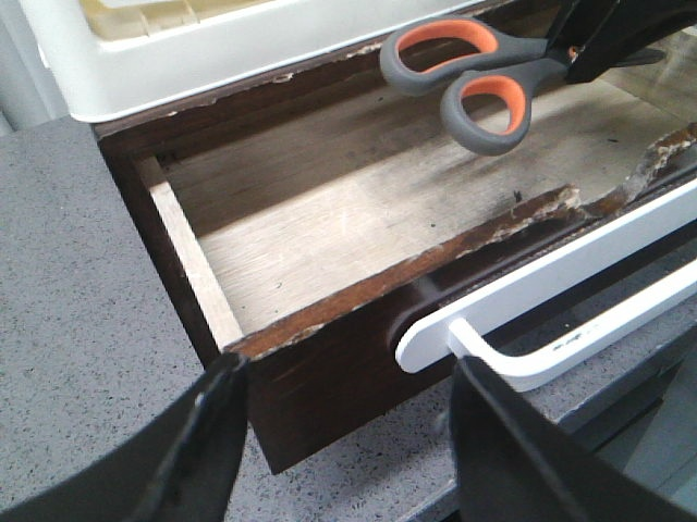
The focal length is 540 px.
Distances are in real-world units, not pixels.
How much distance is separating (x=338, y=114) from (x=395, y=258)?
141mm

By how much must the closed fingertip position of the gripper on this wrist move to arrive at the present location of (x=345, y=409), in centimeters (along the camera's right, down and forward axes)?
(-0.1, 3.0, 8.3)

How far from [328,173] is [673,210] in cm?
18.4

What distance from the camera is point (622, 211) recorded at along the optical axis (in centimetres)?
21.5

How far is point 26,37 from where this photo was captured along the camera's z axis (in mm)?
602

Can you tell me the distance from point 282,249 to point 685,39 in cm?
27.0

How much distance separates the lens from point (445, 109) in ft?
0.82

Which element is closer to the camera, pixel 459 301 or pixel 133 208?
pixel 459 301

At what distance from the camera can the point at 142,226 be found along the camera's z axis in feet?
0.81

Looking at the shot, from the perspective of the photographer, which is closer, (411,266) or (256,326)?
(411,266)

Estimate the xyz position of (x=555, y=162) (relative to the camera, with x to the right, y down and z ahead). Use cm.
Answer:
(12.4, -4.6, 32.4)

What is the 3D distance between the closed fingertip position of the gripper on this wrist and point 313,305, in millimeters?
53

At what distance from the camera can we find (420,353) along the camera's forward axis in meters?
0.20

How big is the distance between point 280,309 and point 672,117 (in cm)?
27.9

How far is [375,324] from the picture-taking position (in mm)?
177

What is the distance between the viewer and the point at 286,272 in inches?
10.93

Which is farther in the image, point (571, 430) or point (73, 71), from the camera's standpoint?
point (571, 430)

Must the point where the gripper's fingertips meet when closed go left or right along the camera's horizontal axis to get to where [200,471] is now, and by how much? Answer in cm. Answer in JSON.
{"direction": "left", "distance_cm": 2.2}

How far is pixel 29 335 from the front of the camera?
0.42m

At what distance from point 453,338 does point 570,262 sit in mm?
57

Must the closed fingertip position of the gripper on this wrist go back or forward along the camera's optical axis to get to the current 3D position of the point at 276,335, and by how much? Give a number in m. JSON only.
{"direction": "forward", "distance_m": 0.044}

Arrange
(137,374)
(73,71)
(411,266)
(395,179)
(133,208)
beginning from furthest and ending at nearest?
(137,374)
(395,179)
(133,208)
(73,71)
(411,266)

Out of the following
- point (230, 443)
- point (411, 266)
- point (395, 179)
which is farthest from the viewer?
point (395, 179)

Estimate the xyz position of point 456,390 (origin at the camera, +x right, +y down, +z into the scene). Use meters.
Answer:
(0.021, 0.030, 0.106)

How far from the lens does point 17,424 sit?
1.183 ft

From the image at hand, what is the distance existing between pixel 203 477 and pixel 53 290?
0.43m

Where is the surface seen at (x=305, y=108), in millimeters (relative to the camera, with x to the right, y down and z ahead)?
(-31, -94, 385)
